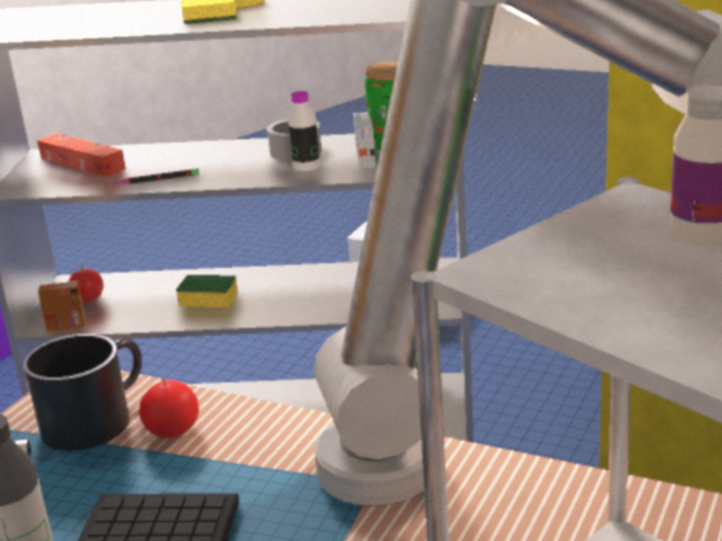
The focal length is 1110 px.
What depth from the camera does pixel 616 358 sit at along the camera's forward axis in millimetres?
591

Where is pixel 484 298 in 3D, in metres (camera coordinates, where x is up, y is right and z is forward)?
(-0.017, 0.074, 0.663)

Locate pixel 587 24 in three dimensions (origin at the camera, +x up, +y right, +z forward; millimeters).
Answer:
(196, 180, 872)

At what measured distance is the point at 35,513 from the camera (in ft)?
3.032

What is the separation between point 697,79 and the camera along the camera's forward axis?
34.98 inches

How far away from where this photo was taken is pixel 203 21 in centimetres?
181.8

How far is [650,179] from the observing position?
1.873m

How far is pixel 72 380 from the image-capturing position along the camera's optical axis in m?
1.097

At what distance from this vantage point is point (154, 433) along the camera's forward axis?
1.121 meters

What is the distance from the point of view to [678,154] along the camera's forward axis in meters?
0.696

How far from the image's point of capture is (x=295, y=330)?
1989mm

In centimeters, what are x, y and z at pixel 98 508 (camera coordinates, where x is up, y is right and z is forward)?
(-21.7, -23.9, 101.8)
